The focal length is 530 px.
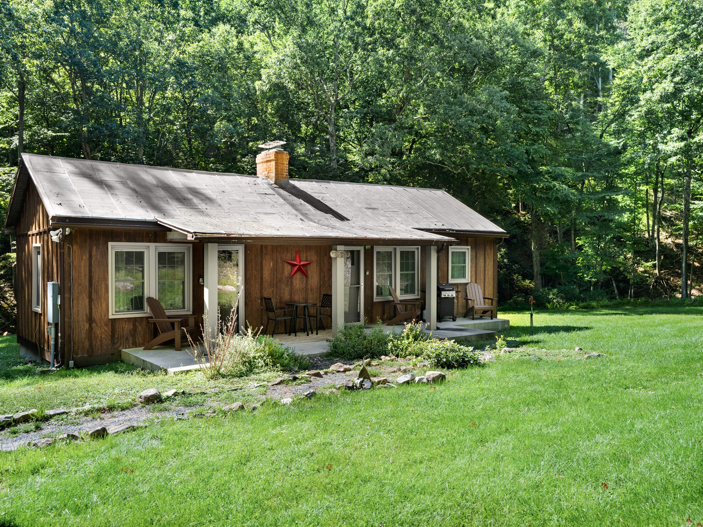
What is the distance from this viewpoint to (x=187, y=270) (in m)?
10.1

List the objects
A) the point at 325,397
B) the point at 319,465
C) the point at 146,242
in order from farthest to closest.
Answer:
the point at 146,242
the point at 325,397
the point at 319,465

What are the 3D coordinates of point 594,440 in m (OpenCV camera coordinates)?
(2.20, 1.60, 4.74)

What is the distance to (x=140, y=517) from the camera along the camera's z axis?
3.42m

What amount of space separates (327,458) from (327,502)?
2.47 ft

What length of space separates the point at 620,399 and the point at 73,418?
6148 mm

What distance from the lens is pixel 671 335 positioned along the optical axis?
11449mm

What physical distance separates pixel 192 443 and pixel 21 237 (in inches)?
364

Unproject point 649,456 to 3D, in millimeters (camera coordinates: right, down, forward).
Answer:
(2476, 1608, 4345)

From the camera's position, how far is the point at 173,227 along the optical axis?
28.4 ft

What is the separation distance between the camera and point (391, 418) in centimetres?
549

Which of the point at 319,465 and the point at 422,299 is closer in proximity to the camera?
the point at 319,465

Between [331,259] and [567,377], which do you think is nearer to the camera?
[567,377]

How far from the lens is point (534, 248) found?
2436cm

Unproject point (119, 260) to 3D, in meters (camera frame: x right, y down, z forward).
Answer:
(-4.06, -0.05, 9.27)

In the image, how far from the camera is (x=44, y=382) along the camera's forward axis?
24.8 feet

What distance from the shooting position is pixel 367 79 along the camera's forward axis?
22.5 meters

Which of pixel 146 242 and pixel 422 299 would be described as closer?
pixel 146 242

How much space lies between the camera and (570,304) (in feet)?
70.9

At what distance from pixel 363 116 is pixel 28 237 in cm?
1602

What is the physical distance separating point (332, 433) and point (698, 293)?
24859mm

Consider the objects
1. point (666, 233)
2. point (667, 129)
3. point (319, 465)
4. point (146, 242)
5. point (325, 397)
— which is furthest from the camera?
point (666, 233)

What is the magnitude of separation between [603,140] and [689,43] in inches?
188
